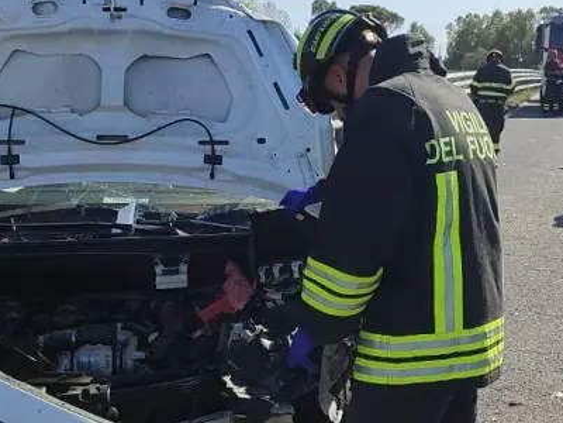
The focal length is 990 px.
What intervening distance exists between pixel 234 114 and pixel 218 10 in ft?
1.37

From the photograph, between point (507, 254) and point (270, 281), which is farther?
point (507, 254)

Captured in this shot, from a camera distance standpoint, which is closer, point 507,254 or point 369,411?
point 369,411

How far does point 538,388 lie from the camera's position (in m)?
4.86

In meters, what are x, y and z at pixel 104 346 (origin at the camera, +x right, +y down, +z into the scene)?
(-0.64, 0.49, 3.70)

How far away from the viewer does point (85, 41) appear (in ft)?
12.8

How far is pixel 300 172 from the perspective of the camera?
12.7 feet

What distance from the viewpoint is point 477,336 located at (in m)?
2.50

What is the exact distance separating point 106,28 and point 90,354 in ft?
4.00

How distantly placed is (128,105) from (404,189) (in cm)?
197

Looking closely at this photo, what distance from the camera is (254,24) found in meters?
3.85

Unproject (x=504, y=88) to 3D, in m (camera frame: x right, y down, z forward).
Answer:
(3.05, -1.69, 13.32)

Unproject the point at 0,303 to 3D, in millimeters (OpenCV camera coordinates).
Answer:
(-1067, 351, 3928)

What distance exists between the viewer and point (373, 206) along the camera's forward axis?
2.30 m

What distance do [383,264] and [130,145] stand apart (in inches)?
71.5

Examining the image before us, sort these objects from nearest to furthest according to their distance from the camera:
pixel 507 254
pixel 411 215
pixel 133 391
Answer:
pixel 411 215 < pixel 133 391 < pixel 507 254

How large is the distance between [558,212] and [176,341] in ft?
23.3

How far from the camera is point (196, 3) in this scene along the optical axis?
3.81 meters

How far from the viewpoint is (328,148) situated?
3871mm

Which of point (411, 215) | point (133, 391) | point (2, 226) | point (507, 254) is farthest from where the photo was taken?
point (507, 254)

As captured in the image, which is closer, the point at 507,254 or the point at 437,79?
the point at 437,79

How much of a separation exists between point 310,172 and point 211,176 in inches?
15.3

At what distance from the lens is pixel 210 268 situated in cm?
399
